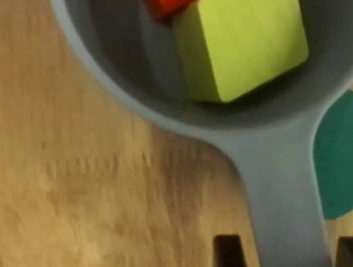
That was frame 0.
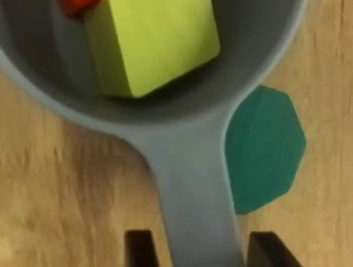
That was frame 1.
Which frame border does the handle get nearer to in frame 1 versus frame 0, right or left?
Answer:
left
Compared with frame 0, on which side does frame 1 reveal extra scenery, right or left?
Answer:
right
